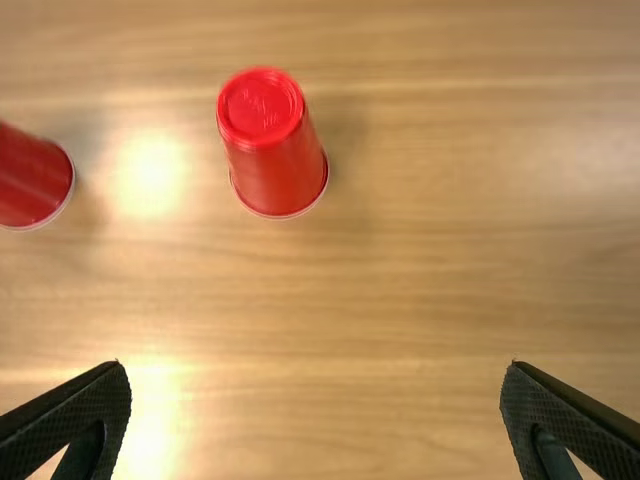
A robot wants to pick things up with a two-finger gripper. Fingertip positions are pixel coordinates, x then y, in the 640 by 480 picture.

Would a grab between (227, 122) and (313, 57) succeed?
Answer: No

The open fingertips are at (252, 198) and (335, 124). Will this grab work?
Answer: No

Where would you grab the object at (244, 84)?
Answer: [[213, 157], [324, 124]]

